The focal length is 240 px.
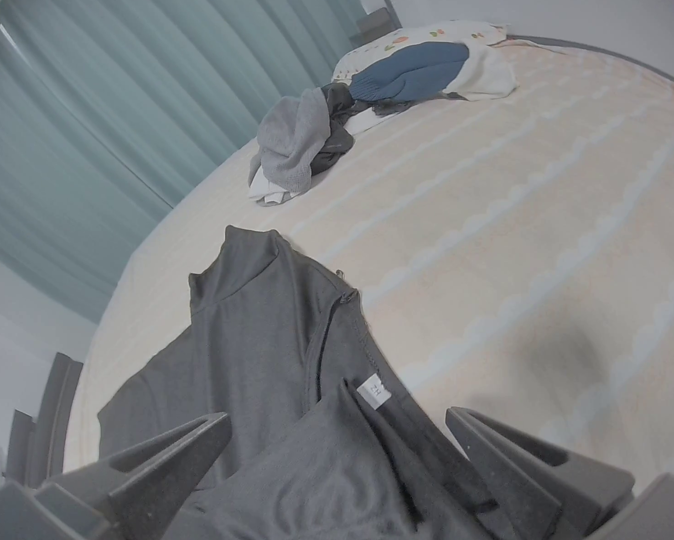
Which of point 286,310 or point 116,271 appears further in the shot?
point 116,271

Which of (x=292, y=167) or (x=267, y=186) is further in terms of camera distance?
(x=267, y=186)

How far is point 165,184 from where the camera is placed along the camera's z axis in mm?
1303

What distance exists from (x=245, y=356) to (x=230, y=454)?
95mm

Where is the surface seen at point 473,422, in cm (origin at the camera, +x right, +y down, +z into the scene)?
(5.0, 5.4, 6.8)

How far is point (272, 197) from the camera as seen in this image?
0.387 meters

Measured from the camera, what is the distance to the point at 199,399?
0.701 feet

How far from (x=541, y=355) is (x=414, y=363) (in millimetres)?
82

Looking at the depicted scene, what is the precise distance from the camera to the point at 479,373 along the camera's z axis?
12.2 cm

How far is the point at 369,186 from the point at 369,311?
6.98 inches

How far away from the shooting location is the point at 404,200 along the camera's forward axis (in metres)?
0.249

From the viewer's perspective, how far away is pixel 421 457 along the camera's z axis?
10.5 cm

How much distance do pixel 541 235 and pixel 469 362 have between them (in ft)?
0.388

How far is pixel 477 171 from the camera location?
22.4 cm

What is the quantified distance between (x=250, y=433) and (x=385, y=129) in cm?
47.5

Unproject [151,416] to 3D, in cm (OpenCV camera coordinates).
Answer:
(-26.5, 20.0, 23.9)

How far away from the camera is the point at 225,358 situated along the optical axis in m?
0.227

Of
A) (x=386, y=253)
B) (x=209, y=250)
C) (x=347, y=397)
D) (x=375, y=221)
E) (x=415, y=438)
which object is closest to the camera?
(x=415, y=438)

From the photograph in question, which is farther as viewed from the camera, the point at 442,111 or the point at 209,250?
the point at 209,250

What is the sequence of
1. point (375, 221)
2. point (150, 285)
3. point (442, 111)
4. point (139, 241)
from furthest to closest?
point (139, 241) → point (150, 285) → point (442, 111) → point (375, 221)

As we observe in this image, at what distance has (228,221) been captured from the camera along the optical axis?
478 millimetres

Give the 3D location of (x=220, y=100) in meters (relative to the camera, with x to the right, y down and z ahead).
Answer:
(-0.662, -0.995, 1.135)

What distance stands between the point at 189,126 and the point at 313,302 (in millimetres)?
1553
